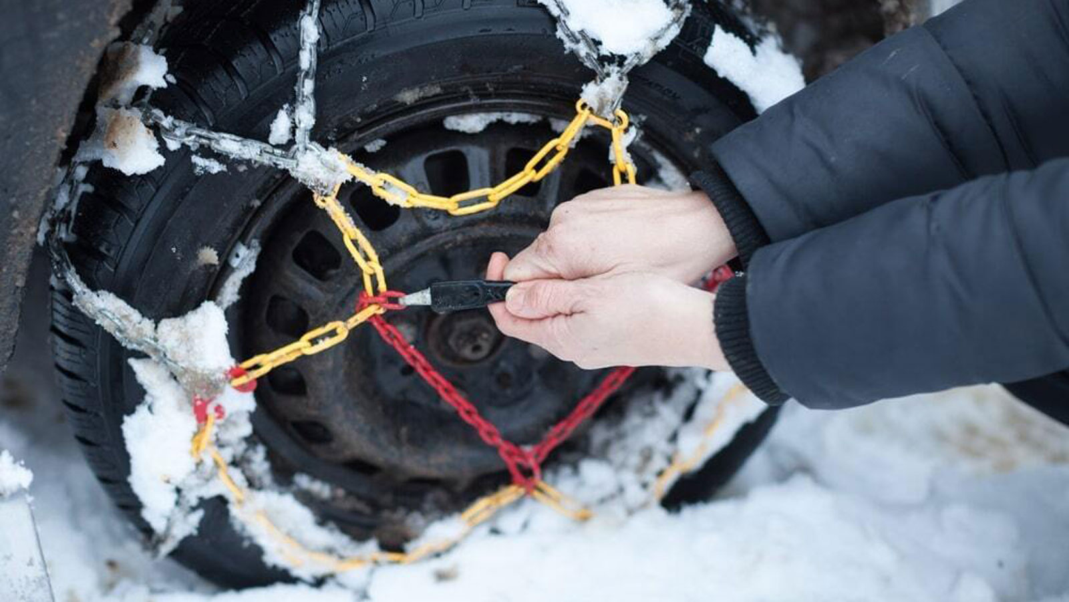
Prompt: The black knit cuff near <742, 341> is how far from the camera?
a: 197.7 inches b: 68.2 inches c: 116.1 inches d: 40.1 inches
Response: d: 40.1 inches

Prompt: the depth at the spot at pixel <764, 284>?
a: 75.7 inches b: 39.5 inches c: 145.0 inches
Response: b: 39.5 inches

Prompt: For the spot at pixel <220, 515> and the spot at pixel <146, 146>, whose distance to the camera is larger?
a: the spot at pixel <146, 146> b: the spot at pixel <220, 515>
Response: b: the spot at pixel <220, 515>

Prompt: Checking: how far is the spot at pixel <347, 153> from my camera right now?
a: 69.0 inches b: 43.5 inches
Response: b: 43.5 inches

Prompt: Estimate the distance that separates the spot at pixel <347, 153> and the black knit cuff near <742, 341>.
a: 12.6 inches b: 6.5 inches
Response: a: 12.6 inches

